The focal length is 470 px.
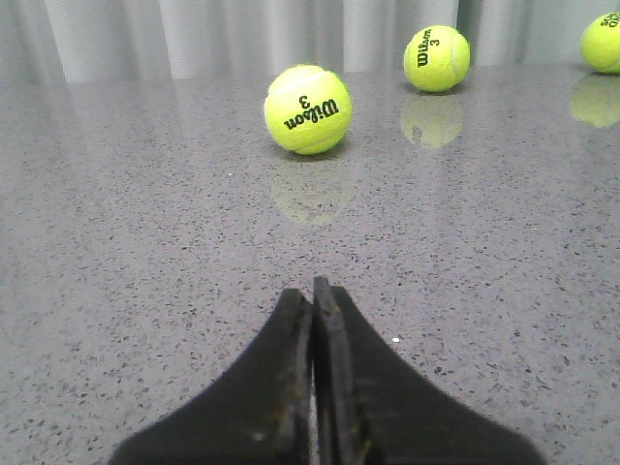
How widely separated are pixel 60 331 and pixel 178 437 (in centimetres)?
18.3

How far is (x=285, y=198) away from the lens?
0.316m

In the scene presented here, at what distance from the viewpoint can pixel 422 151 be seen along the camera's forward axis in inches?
14.80

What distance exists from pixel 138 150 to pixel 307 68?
16.3cm

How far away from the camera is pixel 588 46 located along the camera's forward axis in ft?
1.764

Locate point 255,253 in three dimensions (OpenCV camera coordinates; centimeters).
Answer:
(-3.0, 2.3, 26.0)

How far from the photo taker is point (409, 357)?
0.189 meters

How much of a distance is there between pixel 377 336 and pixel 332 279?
0.144 meters

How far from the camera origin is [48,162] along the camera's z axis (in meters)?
0.396

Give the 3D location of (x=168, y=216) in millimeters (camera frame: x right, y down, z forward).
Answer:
(-91, 3, 303)

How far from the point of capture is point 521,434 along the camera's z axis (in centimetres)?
15.8

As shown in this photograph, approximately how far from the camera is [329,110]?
1.144 ft

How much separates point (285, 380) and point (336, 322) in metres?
0.025

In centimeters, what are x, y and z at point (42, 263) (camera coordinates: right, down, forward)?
(-14.8, 2.9, 26.4)

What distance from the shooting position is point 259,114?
48.2cm

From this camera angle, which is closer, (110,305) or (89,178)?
(110,305)

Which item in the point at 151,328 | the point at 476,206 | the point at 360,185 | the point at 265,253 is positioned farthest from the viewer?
the point at 360,185

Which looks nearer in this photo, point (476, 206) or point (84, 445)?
point (84, 445)

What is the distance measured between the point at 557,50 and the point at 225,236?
0.568 meters

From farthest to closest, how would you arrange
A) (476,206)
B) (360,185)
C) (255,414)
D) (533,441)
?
(360,185) > (476,206) > (533,441) > (255,414)

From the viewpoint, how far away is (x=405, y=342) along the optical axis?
19.6cm

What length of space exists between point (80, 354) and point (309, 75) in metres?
0.241
